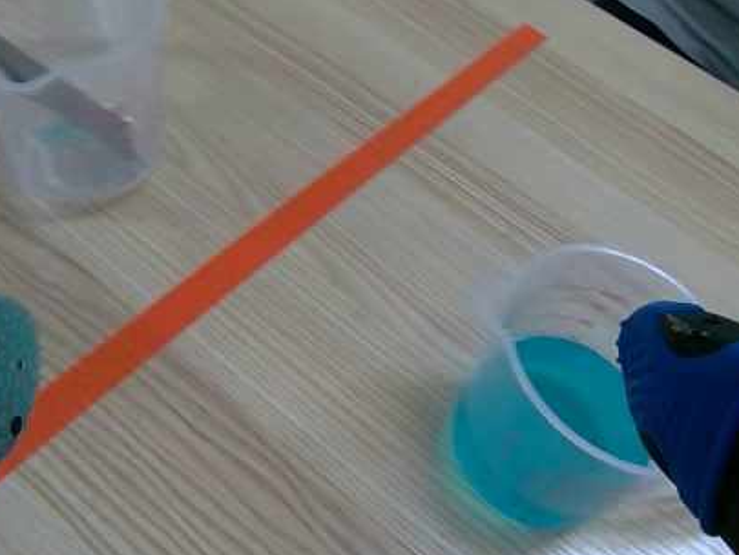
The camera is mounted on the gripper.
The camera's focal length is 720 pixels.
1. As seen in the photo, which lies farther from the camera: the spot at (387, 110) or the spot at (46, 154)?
the spot at (387, 110)
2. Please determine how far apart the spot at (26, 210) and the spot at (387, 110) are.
20.2 centimetres
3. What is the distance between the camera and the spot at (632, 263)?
26.8 centimetres
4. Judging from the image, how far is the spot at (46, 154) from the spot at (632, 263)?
24.7 centimetres
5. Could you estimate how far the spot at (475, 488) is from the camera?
28.4 centimetres
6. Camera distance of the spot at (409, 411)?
31.4 centimetres
